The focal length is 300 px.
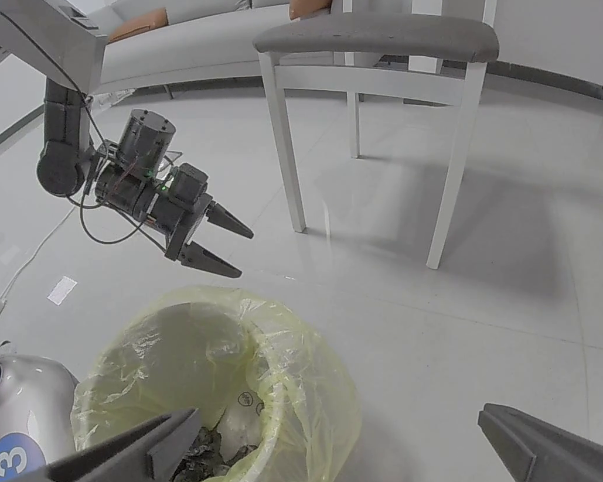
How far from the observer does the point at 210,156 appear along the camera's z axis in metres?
1.12

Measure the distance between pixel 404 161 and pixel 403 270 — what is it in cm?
44.5

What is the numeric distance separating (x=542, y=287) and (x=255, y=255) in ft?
2.15

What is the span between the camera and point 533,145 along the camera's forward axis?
90.7 cm

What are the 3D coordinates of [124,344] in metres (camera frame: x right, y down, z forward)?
(-0.190, 0.106, 0.290)

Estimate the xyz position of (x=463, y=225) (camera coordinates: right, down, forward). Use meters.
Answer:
(0.395, -0.042, 0.682)

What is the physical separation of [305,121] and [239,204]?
54.9 centimetres

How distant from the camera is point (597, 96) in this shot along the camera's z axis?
123.1 centimetres

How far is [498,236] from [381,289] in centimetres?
33.4

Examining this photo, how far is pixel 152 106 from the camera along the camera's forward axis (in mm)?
1781

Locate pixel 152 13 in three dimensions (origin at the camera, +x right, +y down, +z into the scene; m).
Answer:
(-1.110, -1.642, 1.809)

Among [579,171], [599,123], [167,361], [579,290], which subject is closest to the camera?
[167,361]

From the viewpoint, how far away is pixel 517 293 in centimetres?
52.6

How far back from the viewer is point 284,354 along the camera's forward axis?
272 mm

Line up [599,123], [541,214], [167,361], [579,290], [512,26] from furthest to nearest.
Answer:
1. [512,26]
2. [599,123]
3. [541,214]
4. [579,290]
5. [167,361]

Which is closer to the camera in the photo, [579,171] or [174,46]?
[579,171]

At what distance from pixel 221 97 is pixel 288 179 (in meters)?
1.26

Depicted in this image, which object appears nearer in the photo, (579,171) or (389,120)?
(579,171)

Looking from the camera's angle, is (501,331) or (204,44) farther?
(204,44)

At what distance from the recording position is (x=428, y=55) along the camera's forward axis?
0.33 metres

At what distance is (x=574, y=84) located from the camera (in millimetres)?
1271

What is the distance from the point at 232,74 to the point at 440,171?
1147 millimetres

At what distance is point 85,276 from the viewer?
2.518ft
